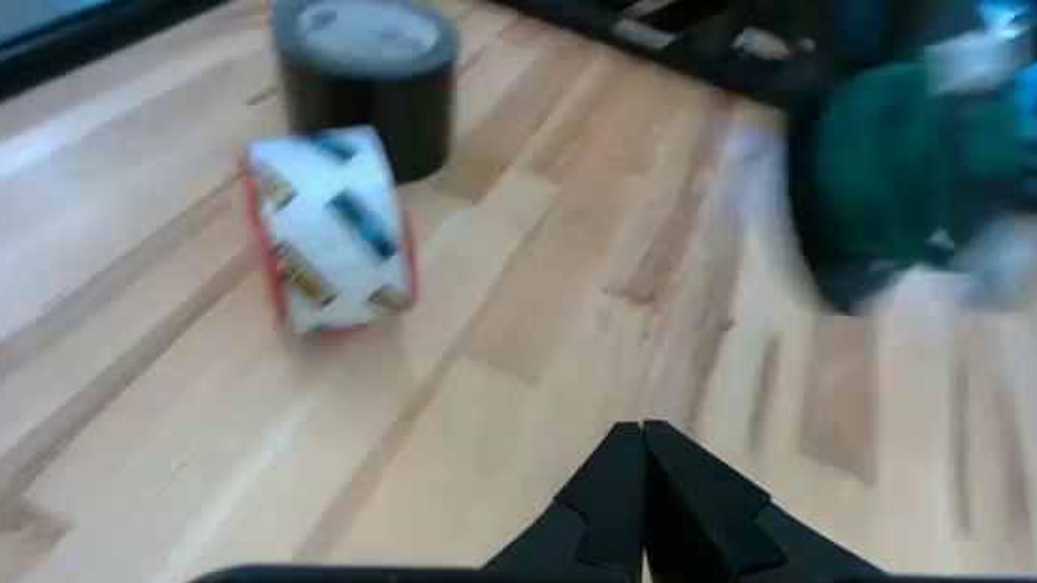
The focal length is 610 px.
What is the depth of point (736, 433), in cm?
31.6
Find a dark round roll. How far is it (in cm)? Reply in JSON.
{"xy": [367, 49], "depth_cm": 34.1}
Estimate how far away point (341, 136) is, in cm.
25.6
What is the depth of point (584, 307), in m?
0.350
